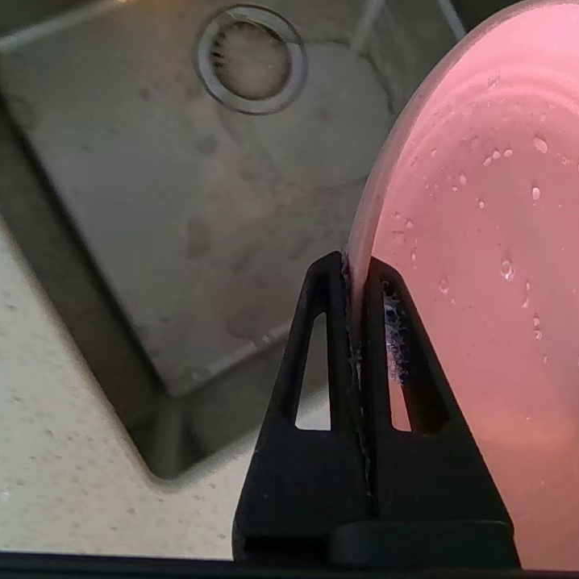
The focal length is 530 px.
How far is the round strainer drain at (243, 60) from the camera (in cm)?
54.5
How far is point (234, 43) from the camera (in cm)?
52.6
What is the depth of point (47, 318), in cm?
28.8
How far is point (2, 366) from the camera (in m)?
0.28
